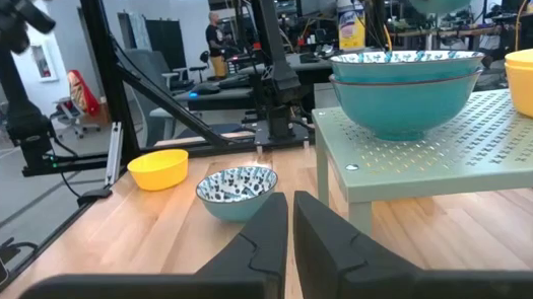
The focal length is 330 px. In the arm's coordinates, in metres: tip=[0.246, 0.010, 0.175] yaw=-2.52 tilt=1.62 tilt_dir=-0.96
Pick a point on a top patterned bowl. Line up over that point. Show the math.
Top patterned bowl: at (398, 66)
Going straight down, the gripper lands: below the picture
Offset right in the picture ≈ 0.089 m
Offset up in the picture ≈ 0.135 m
Picture right, in the arm's axes = (cos(yaw), sin(yaw)) = (cos(-2.52), sin(-2.52)) = (-0.813, -0.582)
Picture up, in the arm's axes = (-sin(yaw), cos(yaw)) = (0.582, -0.813)
Move = offset right × picture right + offset up × picture up = 0.089 × (-0.813, -0.582) + 0.135 × (0.582, -0.813) = (0.006, -0.162) m
Target = tip + move = (0.246, 0.010) + (0.006, -0.162) = (0.252, -0.152) m
Distance to move = √(0.006² + (-0.162)²) = 0.162 m
Lined up before moving (within 0.02 m)? 0.162 ≥ 0.02, so no
